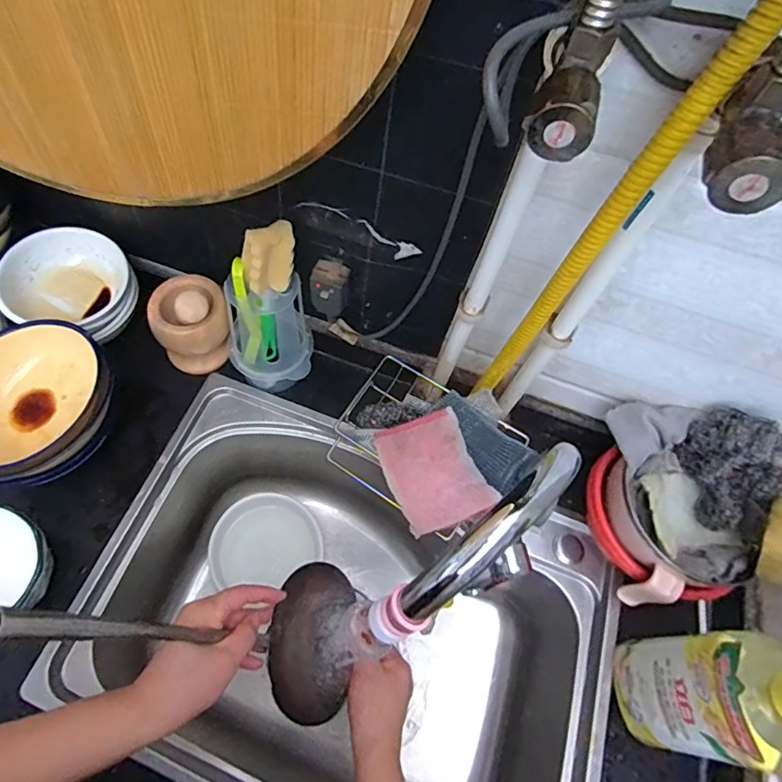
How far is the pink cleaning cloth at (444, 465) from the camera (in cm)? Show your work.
Edges: (406, 422), (459, 525)
True size ≈ 11.3 cm
Apparent size = √((459 − 406)² + (525 − 422)²) = 116 px
Focal length ≈ 520 px
Distance = focal length × true size ÷ apparent size = 520 × 11.3 ÷ 116 = 50.7 cm
